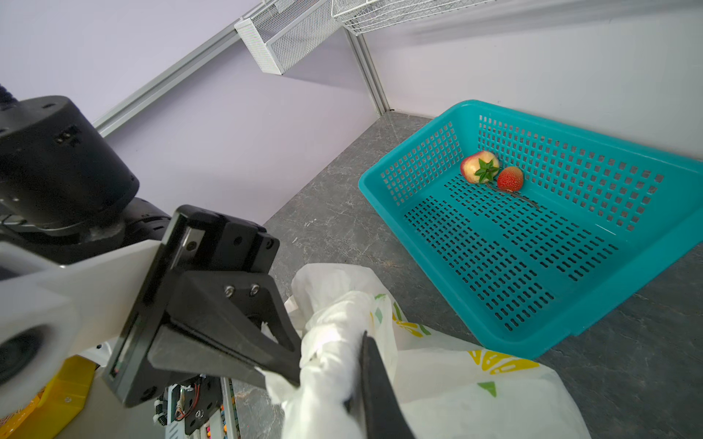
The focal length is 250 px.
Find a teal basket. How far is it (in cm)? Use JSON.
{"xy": [531, 271], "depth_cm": 33.7}
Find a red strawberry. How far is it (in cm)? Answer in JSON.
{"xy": [509, 182], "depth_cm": 40.2}
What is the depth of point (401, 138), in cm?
68.4
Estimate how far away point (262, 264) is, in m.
0.181
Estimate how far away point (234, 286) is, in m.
0.147
